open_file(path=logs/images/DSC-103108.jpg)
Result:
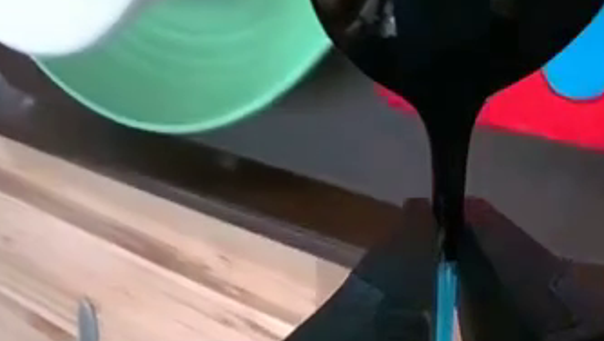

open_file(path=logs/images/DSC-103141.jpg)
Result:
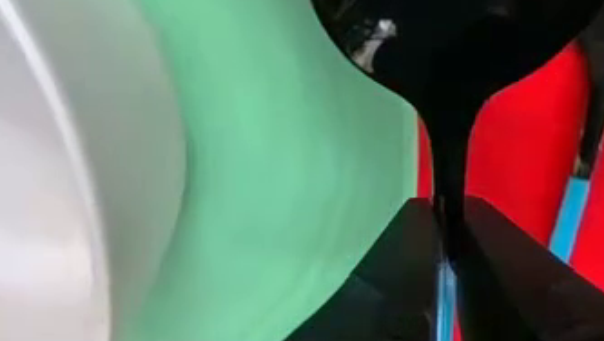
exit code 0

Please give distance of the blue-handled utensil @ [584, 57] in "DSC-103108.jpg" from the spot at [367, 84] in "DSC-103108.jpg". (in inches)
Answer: 3.3 in.
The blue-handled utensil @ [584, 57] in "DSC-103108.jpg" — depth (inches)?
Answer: 6.4 in.
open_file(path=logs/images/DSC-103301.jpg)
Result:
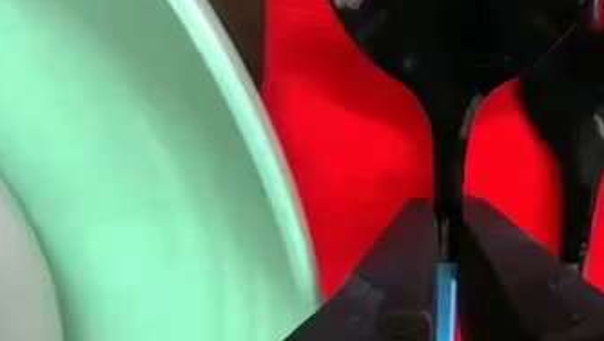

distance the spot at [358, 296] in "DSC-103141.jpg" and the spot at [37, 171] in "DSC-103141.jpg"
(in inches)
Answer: 6.3 in.
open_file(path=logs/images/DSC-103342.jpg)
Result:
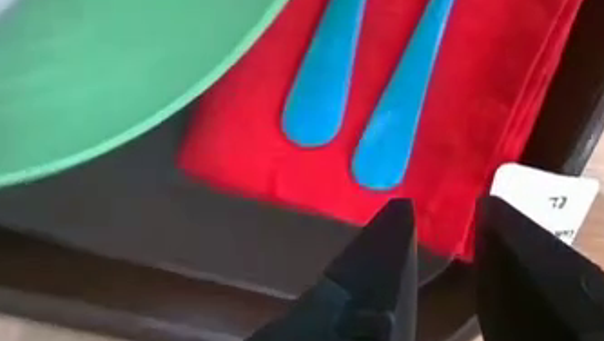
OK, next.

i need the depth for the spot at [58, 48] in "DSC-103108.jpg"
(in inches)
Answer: 8.1 in.
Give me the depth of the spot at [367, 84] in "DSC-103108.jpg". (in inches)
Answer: 8.8 in.
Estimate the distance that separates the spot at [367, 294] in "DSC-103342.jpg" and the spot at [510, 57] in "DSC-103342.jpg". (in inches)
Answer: 6.0 in.
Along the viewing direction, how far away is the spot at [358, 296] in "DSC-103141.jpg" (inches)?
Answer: 2.7 in.
